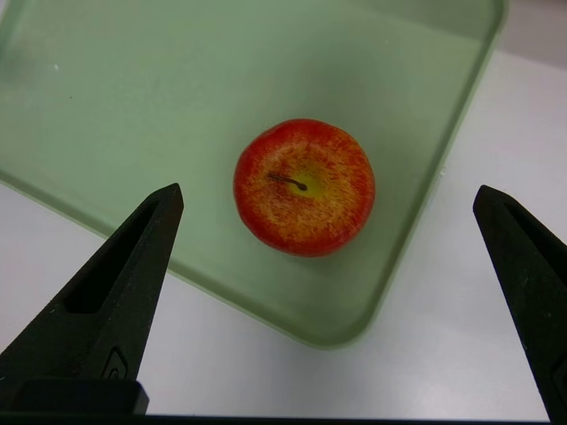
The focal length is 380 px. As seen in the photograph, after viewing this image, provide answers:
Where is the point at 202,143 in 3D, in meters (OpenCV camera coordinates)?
(-0.060, -0.051, 0.286)

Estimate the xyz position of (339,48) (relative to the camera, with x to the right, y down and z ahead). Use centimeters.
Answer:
(4.0, -11.6, 26.9)

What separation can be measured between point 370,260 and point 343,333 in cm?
5.1

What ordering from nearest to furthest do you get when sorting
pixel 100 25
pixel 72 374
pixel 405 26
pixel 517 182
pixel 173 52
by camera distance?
pixel 72 374, pixel 517 182, pixel 405 26, pixel 173 52, pixel 100 25

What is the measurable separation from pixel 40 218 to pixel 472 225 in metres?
0.326

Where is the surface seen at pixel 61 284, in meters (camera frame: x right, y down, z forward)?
(-0.174, 0.056, 0.304)

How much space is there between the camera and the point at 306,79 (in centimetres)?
27.2

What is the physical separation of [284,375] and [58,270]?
0.196m

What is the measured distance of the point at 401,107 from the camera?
9.98 inches

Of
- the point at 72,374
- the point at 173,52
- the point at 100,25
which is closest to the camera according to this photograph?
the point at 72,374

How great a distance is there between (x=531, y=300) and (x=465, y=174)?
173 millimetres

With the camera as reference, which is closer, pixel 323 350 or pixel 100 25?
pixel 323 350

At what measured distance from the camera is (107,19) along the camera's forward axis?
32.0 cm

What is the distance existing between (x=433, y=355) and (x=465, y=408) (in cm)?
3.5

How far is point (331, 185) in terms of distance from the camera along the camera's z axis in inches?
7.54

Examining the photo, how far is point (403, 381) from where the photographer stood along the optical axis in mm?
236

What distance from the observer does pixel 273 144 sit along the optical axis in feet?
0.649

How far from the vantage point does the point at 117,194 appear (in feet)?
0.979

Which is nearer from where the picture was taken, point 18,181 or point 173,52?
point 173,52

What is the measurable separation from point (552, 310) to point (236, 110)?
0.796 feet

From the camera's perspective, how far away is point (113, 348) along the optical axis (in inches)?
2.91

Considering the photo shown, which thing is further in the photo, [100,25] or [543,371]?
[100,25]

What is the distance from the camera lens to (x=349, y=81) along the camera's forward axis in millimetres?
264
